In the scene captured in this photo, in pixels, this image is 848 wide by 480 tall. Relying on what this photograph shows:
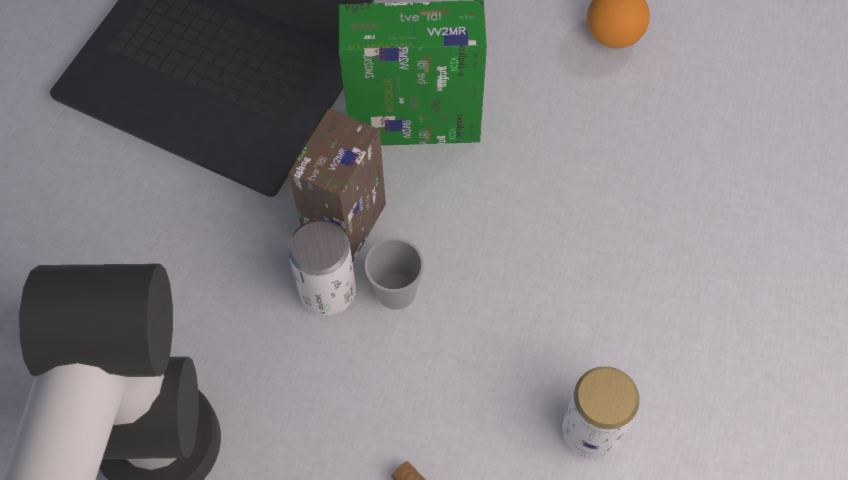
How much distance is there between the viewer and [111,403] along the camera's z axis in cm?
101.3

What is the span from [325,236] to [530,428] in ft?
1.012

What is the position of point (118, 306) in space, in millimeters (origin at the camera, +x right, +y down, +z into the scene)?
(-261, 57, 973)

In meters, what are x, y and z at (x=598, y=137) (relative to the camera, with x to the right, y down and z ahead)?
(0.217, -0.127, 1.412)

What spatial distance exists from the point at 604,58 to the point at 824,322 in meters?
0.429

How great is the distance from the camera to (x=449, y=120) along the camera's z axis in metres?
1.360

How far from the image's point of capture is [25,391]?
127.5 centimetres

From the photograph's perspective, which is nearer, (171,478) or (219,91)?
(171,478)

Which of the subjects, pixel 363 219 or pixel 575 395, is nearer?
pixel 575 395

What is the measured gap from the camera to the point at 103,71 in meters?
1.446

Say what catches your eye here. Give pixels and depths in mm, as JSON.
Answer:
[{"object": "box", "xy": [341, 177], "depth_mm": 1190}, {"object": "can", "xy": [322, 267], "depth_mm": 1204}]

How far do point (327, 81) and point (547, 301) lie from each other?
39.8cm

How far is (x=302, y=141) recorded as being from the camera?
1.399m

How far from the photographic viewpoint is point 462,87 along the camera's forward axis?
1297 millimetres

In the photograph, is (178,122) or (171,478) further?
(178,122)

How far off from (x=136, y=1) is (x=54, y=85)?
158 mm

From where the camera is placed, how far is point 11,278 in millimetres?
1335

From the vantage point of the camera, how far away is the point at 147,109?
1.421 m
